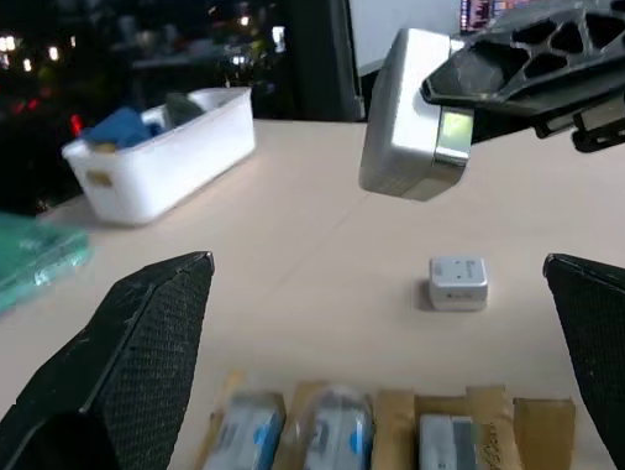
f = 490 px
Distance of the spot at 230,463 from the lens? 20.3 centimeters
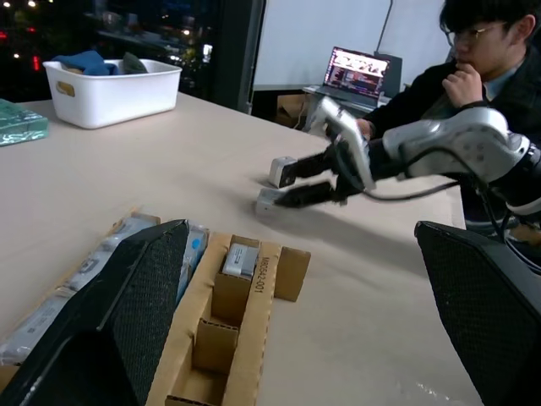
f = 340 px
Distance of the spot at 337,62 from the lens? 154.9 centimeters
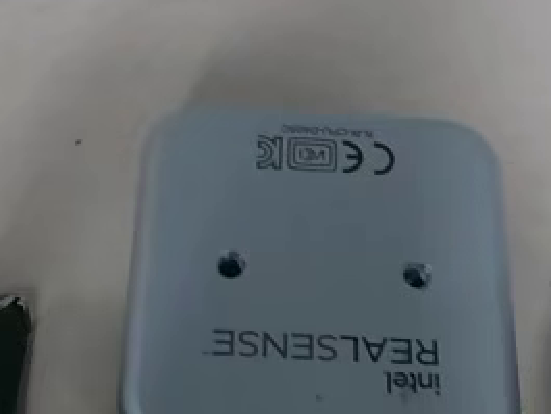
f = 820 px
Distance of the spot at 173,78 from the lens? 12.8 centimeters
